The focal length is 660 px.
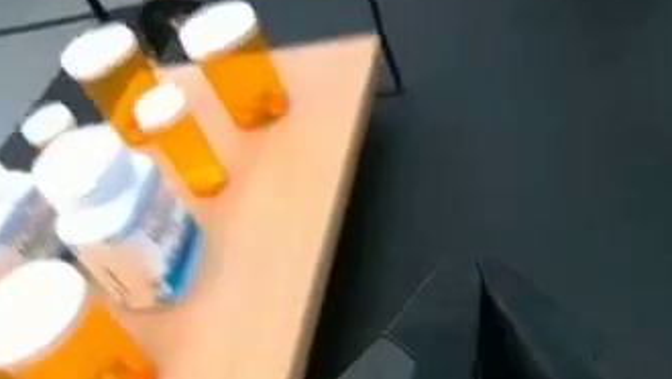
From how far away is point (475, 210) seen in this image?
0.38m

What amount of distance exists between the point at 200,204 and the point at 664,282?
252mm

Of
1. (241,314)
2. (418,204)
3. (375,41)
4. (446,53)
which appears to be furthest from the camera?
(446,53)

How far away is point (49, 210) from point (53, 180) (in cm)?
6.3

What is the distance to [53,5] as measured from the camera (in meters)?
3.32

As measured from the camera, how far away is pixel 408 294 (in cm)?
35.4

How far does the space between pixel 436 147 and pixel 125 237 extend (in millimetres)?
205

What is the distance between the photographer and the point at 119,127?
0.44 meters

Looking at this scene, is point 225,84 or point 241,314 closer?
point 241,314

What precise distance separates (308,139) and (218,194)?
0.201 ft

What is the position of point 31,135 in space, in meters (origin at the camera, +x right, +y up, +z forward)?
(-0.165, 0.030, 0.380)

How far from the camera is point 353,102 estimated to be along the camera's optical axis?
0.41 m

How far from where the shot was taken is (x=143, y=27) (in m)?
0.66

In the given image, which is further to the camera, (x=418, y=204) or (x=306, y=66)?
(x=306, y=66)

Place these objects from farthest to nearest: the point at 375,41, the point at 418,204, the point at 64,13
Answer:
the point at 64,13 → the point at 375,41 → the point at 418,204

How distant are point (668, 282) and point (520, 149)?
127mm

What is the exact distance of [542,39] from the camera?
1.537ft

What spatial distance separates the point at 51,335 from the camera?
26.0 centimetres

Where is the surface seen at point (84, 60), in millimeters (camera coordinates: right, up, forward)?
(-151, 79, 418)

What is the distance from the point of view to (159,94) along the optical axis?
368mm

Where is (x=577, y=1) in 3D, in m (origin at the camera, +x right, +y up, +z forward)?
(0.185, 0.145, 0.486)

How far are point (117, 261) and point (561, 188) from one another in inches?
9.31
